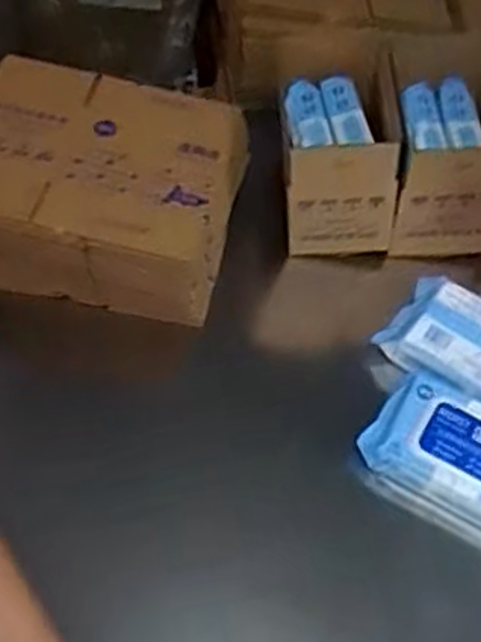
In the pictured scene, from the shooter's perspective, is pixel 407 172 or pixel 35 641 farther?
pixel 407 172

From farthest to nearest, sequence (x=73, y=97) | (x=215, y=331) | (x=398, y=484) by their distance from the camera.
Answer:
(x=215, y=331)
(x=73, y=97)
(x=398, y=484)

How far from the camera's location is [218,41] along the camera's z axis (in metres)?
1.267

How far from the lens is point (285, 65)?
110.3 centimetres

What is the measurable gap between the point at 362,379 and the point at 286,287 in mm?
153

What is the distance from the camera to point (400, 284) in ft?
3.237

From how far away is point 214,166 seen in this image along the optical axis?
85.6cm

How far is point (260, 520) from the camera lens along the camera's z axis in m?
0.804

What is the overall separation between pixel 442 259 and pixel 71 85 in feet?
1.431

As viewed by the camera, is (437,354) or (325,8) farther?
(325,8)

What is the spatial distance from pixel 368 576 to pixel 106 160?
46.6 centimetres

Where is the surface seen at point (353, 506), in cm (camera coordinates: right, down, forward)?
(10.6, 17.7, 82.1)

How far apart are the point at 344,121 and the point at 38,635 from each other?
0.623 m

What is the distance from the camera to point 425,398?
81.7cm

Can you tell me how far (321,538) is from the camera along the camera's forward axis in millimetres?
802

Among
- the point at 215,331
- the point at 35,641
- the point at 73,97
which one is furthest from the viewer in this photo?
the point at 215,331

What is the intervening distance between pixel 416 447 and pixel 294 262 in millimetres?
279

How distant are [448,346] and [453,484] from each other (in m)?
0.145

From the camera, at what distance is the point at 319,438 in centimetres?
86.6

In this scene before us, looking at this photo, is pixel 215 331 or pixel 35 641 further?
pixel 215 331

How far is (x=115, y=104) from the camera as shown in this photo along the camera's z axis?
0.902 metres

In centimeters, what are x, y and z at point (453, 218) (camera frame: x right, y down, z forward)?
(21.5, -10.2, 90.9)

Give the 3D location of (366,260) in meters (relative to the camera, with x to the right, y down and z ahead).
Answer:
(0.136, -0.064, 0.963)
